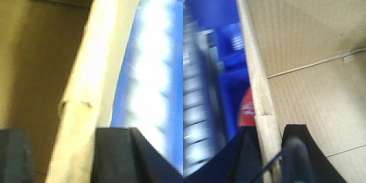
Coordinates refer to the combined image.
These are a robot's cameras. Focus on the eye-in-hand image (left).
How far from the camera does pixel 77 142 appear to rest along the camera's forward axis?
4.38 inches

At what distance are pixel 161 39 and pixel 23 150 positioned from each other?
315mm

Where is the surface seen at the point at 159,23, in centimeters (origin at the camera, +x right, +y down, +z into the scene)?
(7.0, -6.9, 40.7)

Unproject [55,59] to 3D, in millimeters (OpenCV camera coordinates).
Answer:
(-31, -27, 334)

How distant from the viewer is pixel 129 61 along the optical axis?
1.300 feet

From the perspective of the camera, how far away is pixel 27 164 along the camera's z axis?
0.340 ft

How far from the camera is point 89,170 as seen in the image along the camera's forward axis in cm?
11.0

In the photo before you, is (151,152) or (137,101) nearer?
(151,152)

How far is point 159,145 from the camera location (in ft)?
1.163

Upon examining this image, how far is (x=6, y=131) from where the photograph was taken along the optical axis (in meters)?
0.110

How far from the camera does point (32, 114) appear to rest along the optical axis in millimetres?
310

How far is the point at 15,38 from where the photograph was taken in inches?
13.12

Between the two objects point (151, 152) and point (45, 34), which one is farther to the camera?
point (45, 34)

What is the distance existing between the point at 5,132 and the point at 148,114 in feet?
0.897

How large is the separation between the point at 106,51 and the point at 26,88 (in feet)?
0.692

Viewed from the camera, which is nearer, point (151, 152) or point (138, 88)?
point (151, 152)

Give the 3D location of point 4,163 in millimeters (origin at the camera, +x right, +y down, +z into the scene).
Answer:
(-21, 18, 99)

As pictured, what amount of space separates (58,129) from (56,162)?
0.744 ft

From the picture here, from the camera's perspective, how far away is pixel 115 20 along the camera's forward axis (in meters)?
0.126
